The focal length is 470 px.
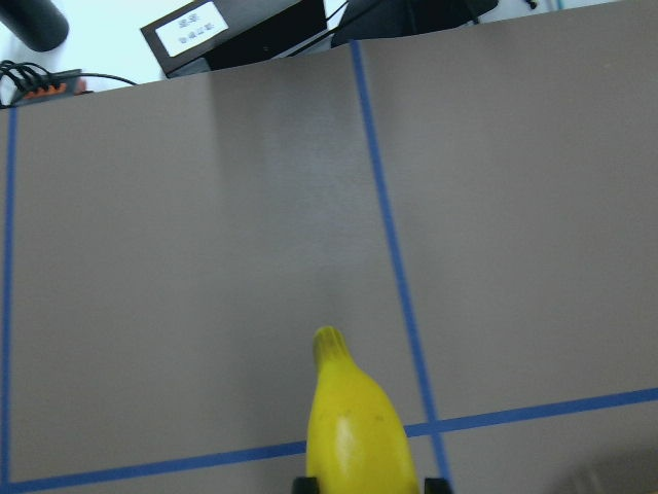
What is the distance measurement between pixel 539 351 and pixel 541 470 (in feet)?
0.324

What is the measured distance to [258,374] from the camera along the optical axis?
44.1 cm

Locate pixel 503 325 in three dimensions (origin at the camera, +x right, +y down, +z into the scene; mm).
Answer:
(158, 73, 432)

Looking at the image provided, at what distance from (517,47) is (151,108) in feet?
1.320

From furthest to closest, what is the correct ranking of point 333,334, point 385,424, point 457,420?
point 457,420
point 333,334
point 385,424

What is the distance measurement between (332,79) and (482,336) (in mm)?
306

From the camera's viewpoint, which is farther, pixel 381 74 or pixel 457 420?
pixel 381 74

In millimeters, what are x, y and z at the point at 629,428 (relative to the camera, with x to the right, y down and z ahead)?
(255, 155, 400)

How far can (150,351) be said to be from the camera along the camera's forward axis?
45.5 cm

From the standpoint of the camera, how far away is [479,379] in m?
0.422

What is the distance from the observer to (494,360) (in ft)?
1.394

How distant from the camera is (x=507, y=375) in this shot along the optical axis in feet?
1.379

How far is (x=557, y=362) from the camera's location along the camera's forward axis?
41.9 centimetres

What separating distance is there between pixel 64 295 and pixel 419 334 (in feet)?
1.164

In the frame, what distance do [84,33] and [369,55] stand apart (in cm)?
44.2

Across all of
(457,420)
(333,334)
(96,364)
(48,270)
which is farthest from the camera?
(48,270)

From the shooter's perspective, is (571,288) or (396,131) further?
(396,131)

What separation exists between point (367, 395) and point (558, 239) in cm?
35.7

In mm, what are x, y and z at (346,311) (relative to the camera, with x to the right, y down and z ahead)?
(17, 62, 448)

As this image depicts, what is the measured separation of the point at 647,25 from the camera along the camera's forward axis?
0.498 metres

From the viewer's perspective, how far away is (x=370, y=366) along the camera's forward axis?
0.433m

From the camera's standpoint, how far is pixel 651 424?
1.310ft

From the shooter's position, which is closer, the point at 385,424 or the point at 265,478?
the point at 385,424
